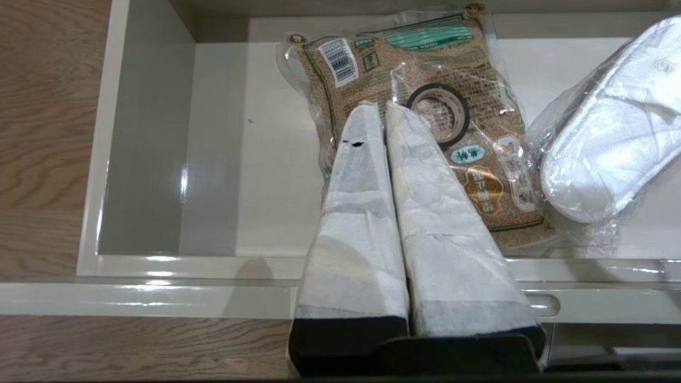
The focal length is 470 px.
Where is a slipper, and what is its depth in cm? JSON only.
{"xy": [670, 86], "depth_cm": 45.0}
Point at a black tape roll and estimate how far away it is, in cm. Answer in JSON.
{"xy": [440, 92], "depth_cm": 45.6}
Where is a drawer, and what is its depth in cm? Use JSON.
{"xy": [206, 182], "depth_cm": 49.8}
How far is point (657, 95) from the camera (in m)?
0.448
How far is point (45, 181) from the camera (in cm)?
93.2
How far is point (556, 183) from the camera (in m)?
0.436
